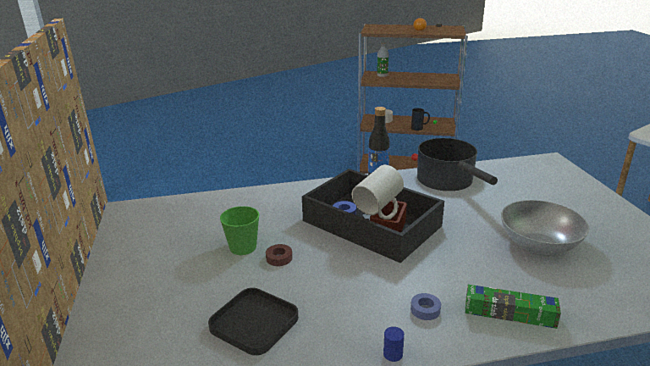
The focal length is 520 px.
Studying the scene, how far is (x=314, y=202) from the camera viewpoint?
4.328 ft

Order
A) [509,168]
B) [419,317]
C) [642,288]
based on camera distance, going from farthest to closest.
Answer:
[509,168], [642,288], [419,317]

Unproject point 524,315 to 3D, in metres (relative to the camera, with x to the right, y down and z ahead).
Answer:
(0.388, 0.258, 1.017)

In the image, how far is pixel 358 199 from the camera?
4.229 feet

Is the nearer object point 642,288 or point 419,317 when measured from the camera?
point 419,317

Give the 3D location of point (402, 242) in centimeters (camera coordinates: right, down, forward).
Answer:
(17.5, 13.5, 118.3)

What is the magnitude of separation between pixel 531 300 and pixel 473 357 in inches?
7.00

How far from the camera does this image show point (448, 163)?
146.3cm

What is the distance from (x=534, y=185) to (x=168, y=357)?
110.1 centimetres

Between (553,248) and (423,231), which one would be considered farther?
(423,231)

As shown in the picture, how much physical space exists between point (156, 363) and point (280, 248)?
0.389m

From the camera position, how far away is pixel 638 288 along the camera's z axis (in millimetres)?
1111

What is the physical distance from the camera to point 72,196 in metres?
1.177

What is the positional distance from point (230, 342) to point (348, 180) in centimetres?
62.4

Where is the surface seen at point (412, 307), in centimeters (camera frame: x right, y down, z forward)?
(17.6, 24.9, 105.0)

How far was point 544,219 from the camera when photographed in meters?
1.311

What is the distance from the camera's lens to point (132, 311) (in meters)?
1.080

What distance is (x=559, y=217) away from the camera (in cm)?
129.3

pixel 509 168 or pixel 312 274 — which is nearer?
pixel 312 274

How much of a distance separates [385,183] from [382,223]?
99 mm

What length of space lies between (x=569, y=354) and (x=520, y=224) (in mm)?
397

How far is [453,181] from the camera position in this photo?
1489 millimetres

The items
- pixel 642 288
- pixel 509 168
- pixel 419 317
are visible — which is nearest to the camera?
pixel 419 317
